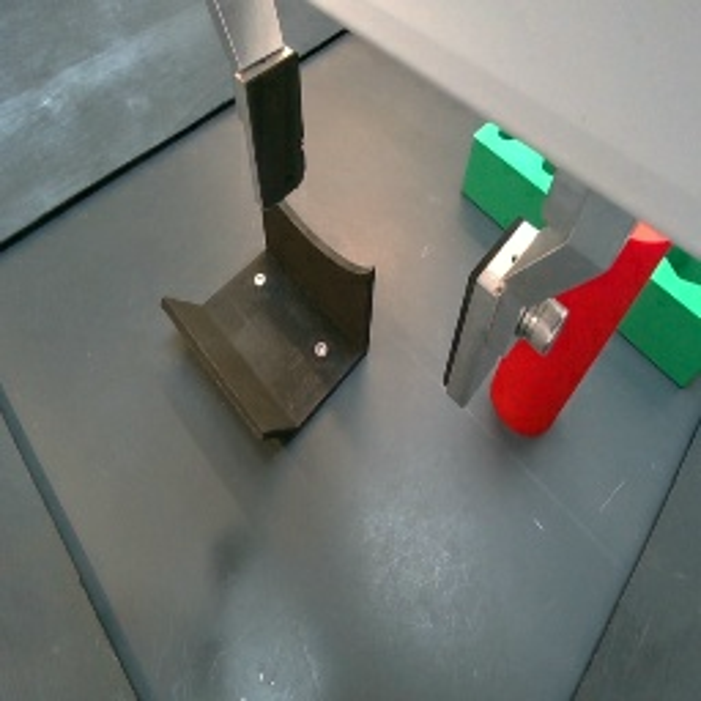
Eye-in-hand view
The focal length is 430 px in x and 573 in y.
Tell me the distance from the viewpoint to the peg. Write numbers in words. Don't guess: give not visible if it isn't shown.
two hundred forty-three millimetres
